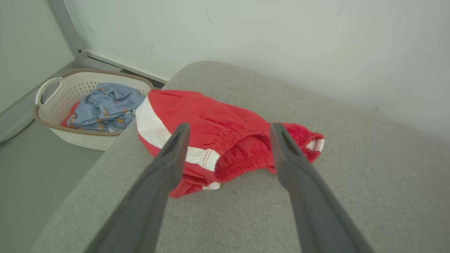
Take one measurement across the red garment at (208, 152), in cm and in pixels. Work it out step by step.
True size ≈ 13.7 cm
Endpoints: (196, 92), (216, 189)
Size in the image = √((216 − 196)² + (189 − 92)²) = 99 px
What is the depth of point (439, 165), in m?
0.319
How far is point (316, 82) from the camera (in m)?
0.561
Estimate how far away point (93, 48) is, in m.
0.777
